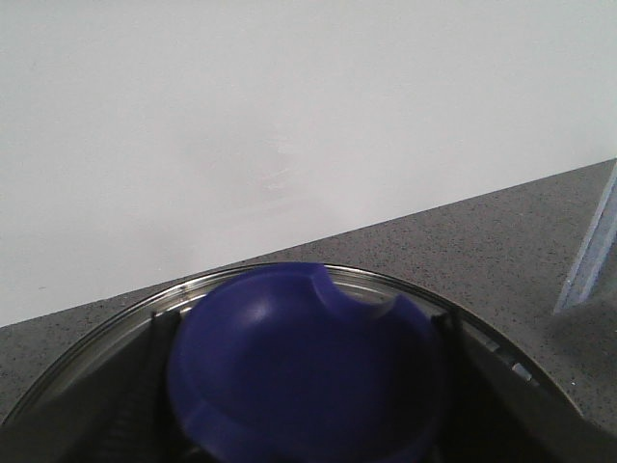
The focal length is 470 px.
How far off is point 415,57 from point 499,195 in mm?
214

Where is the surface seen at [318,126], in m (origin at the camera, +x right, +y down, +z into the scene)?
(0.008, -0.072, 0.400)

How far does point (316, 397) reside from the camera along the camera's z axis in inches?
3.93

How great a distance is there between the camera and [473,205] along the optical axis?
524 mm

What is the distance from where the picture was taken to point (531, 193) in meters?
0.551

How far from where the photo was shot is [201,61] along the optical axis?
1.084 ft

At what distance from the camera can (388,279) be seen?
19.9 cm

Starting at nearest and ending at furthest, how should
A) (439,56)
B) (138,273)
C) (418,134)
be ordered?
(138,273), (439,56), (418,134)

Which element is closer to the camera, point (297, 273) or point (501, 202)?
point (297, 273)

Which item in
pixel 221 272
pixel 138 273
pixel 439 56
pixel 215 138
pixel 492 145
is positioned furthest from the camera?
pixel 492 145

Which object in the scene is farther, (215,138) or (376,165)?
(376,165)

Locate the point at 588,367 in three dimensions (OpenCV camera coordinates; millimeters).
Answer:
(204, 113, 350)

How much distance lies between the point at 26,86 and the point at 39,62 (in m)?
0.017

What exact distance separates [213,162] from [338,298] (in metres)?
0.274

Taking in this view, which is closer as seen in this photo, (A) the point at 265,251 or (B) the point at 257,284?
(B) the point at 257,284

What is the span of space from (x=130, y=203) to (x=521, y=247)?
1.184ft

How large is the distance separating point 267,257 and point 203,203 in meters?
0.084

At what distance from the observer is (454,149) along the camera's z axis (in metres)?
0.491

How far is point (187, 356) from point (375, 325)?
0.042 metres

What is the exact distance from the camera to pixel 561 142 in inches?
21.98

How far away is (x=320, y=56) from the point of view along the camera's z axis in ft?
1.217

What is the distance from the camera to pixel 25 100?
0.957 feet

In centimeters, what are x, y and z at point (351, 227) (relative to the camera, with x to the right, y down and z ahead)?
(4.2, 1.5, 47.4)
